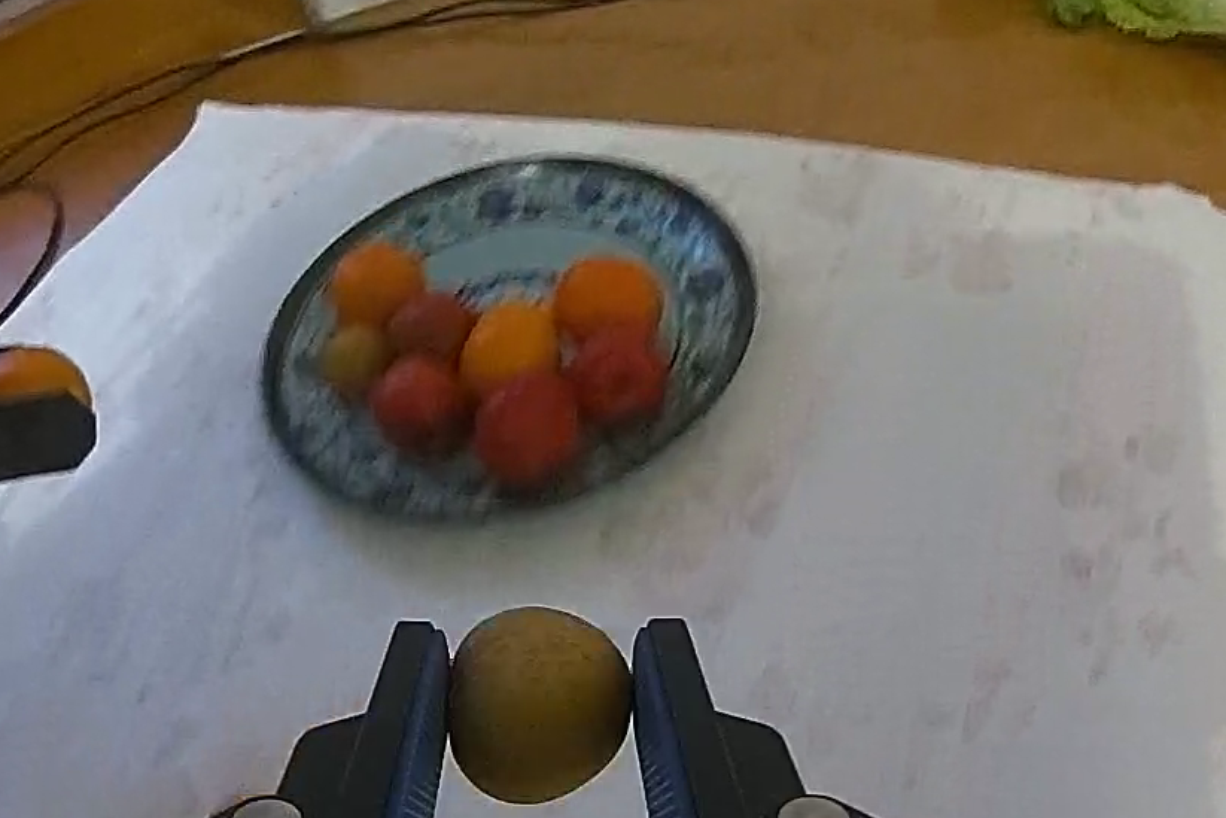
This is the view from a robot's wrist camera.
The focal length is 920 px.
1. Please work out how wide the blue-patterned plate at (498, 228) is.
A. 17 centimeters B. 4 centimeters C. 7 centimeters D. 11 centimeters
A.
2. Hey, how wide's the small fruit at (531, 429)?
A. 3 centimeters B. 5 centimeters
A.
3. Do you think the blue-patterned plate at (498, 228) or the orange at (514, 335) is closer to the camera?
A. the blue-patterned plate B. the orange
B.
